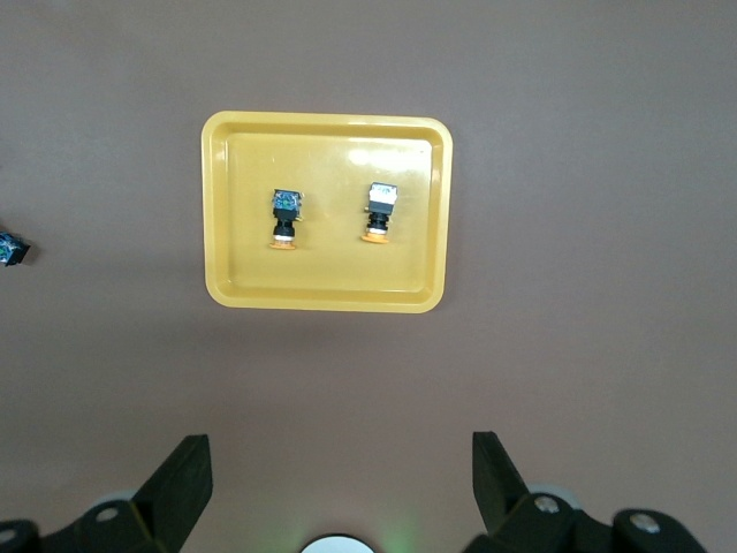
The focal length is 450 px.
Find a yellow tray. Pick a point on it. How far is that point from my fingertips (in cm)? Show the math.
Where the fingertips would meet: pixel (341, 440), depth ≈ 16.4 cm
Yellow tray: pixel (328, 158), depth ≈ 61.8 cm
Forward = object depth - fingertip depth = 61.8 - 16.4 = 45.4 cm
Right of the fingertips ≈ -4.8 cm
Down from the fingertips ≈ -22.6 cm
Total distance = √(forward² + right² + down²) = √(45.4² + (-4.8)² + (-22.6)²) = 50.9 cm
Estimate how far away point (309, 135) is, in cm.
61.1
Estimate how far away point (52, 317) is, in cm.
65.9
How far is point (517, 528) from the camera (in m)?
0.096
